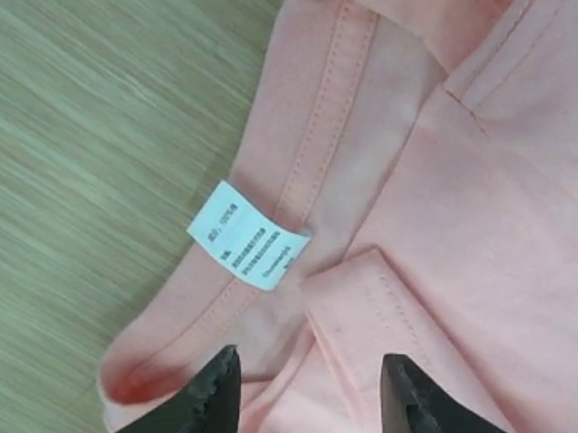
Select right or left: which way should the cloth at column 553, row 210 move to be centred horizontally in this photo?
a: left
b: right
a: left
right or left: where does the cloth at column 553, row 210 have to go to get to the white label?
a: left
b: right
a: left
